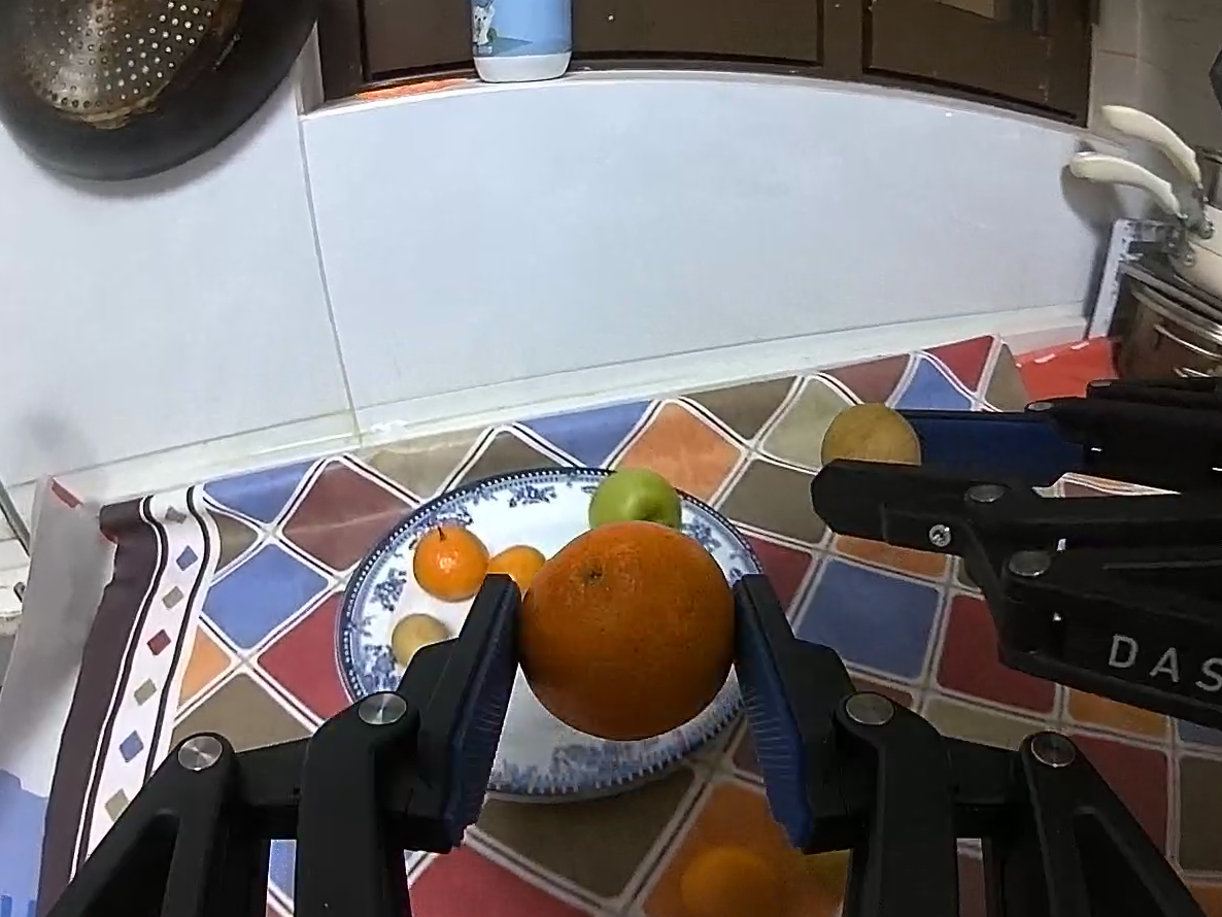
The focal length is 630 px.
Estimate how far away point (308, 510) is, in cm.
36.1
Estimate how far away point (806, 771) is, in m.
0.070
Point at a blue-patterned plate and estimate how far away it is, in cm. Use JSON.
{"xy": [542, 758], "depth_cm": 23.1}
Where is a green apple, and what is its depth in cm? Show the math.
Pixel: (634, 494)
Edge pixels: (592, 497), (679, 499)
Size in pixels = sqrt((679 - 592)^2 + (499 - 497)^2) = 87 px
True size: about 4.6 cm
Depth = focal length * true size / size in pixels = 630 * 4.6 / 87 = 33.3 cm
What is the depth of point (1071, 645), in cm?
6.9
